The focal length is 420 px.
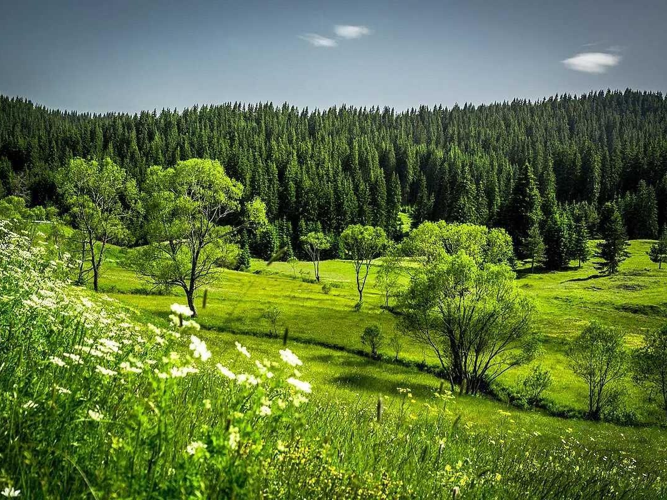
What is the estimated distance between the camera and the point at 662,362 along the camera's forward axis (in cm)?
3640

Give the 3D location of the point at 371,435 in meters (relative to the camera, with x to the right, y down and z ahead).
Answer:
(0.45, 2.21, 4.98)

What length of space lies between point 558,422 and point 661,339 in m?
13.6

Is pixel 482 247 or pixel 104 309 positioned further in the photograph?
pixel 482 247

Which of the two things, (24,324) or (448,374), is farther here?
(448,374)

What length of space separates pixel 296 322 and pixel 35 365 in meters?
49.4

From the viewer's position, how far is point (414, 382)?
35.6 meters

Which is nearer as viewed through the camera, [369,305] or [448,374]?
[448,374]

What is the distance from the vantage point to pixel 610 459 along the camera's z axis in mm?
7565

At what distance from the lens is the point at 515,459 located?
5.71m

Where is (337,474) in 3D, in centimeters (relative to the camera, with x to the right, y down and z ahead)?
(3, 174, 324)

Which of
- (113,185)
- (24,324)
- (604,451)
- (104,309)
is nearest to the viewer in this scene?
(24,324)

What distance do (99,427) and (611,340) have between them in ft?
140

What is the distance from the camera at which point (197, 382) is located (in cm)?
501

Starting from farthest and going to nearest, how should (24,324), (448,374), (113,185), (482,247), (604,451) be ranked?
(482,247), (113,185), (448,374), (604,451), (24,324)

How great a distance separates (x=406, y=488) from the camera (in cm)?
350

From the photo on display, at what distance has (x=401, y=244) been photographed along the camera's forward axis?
6638cm

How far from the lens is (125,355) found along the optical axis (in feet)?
12.1

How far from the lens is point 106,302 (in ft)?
47.3

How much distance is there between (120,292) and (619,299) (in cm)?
7699

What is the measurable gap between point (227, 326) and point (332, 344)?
462 inches

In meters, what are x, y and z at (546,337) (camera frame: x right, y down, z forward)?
(27.27, 11.29, 53.74)

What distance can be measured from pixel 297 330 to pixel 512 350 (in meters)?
27.3
